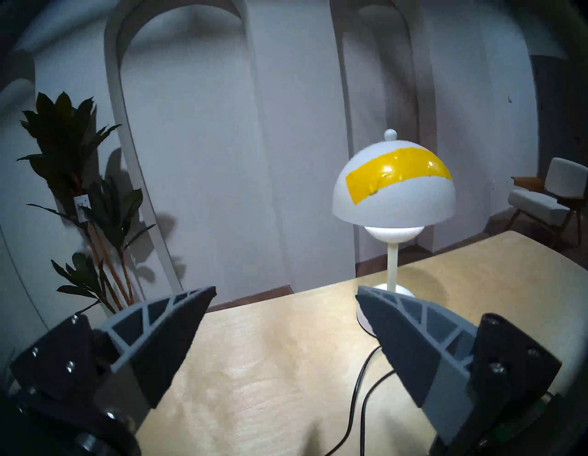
**What is the distance between the camera and the spot at (232, 427)? [inches]**
10.2 inches from the camera.

**Say the depth of the spot at (245, 360). [inches]**
Estimated at 14.2 inches.

**Please estimate how far the spot at (123, 279) lies from the spot at (139, 203). [inches]**
That's roughly 19.2 inches.

**Does the spot at (466, 216) appear closer to the camera than the spot at (437, 131) in this picture?**
no

**Given 100 inches, is the spot at (123, 279) nearer the camera than that?**
yes

